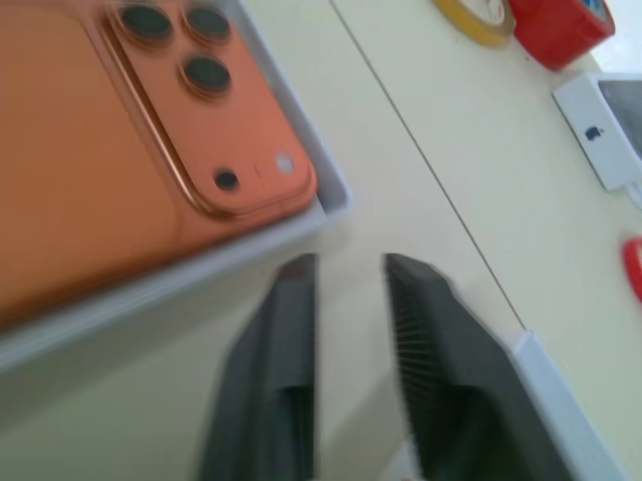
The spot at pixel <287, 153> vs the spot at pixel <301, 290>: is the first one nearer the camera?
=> no
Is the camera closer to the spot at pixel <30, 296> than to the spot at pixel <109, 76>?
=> yes
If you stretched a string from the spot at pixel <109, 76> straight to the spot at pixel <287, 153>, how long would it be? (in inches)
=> 2.1
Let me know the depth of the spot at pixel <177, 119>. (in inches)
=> 4.4
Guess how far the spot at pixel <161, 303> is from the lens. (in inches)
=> 4.2
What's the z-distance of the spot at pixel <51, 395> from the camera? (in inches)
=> 3.5
